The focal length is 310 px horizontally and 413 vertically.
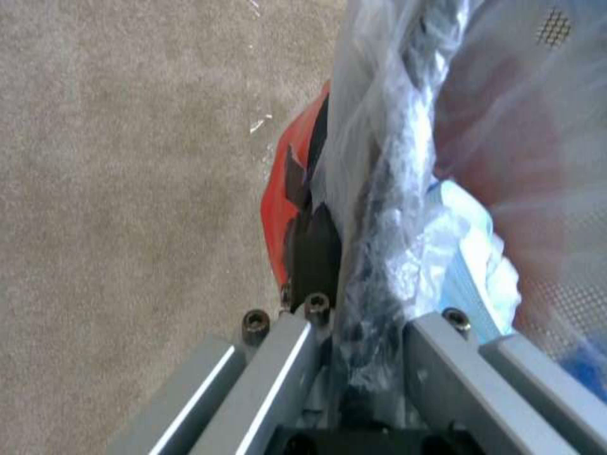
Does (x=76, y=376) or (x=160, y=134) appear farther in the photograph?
(x=160, y=134)

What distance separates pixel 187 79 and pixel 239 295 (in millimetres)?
288

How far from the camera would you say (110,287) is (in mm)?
436

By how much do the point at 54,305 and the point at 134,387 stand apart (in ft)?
0.434

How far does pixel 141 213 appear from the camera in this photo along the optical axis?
465mm

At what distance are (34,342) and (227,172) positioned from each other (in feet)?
1.026

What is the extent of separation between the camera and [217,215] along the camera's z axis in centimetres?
51.3

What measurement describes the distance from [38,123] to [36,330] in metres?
0.211

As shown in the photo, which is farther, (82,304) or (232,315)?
(232,315)

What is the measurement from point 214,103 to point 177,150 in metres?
0.092

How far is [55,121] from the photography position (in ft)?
1.420

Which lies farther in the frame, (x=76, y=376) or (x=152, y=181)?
(x=152, y=181)

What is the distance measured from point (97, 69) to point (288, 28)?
34.6cm

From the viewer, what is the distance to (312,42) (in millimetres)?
645

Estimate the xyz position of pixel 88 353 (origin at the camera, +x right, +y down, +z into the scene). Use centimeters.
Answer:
(-28.9, 12.8, 41.4)

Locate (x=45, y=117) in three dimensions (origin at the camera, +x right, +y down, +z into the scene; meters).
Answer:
(-0.359, -0.117, 0.428)

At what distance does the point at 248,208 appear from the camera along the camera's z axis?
1.762 ft

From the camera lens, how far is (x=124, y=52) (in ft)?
1.589

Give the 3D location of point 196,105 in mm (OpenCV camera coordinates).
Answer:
(-179, -156, 523)

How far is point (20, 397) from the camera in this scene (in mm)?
378

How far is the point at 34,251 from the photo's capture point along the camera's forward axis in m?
0.403
